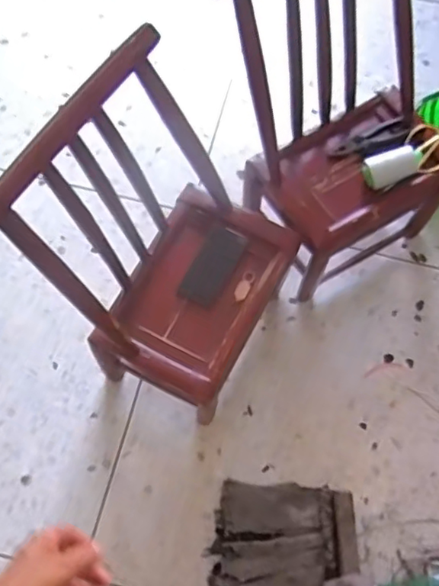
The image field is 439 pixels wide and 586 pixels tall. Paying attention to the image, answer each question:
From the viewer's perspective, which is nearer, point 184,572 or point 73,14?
point 184,572

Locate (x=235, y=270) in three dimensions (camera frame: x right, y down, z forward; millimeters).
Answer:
(30, -43, 1114)

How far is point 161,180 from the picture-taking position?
158.2cm

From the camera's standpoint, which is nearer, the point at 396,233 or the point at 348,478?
the point at 348,478

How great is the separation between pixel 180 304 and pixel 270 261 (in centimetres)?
19.3

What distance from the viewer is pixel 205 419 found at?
1267mm

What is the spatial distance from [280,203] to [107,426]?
61.7cm

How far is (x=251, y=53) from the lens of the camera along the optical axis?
40.81 inches

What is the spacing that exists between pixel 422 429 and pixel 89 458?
750 mm

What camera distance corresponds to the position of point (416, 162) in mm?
1189

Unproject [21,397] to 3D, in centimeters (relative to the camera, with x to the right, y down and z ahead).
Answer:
(-45.2, 23.8, 129.1)

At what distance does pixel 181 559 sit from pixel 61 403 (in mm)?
430

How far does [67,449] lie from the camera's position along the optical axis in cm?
125.0

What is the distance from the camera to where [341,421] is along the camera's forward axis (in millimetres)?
1293

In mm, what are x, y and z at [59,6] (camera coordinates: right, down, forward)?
(-477, -848, 1727)

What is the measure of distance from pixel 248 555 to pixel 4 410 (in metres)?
0.62

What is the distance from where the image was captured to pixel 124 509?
121.0cm

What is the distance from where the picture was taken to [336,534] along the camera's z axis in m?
1.13

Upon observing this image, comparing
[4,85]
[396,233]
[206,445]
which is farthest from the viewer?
[4,85]

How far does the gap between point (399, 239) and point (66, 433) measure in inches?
36.81

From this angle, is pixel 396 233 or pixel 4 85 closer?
pixel 396 233

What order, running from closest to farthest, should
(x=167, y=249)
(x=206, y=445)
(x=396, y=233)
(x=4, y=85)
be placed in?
(x=167, y=249), (x=206, y=445), (x=396, y=233), (x=4, y=85)

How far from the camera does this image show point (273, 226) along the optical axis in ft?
3.72
